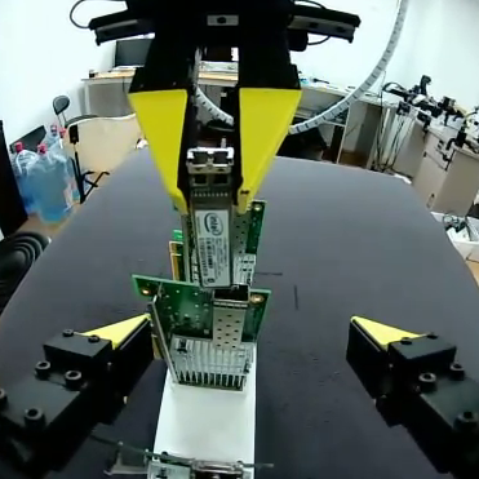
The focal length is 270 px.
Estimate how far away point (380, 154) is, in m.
2.462
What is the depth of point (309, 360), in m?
0.241
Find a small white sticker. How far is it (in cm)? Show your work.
Position in the image: (212, 221)
Endpoints: (197, 248), (229, 248)
Apparent span = 229 - 197 = 32 px
Physical span ~ 1.3 cm
Depth = focal length * physical span / apparent span = 270 * 1.3 / 32 = 11.0 cm
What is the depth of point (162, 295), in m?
0.123
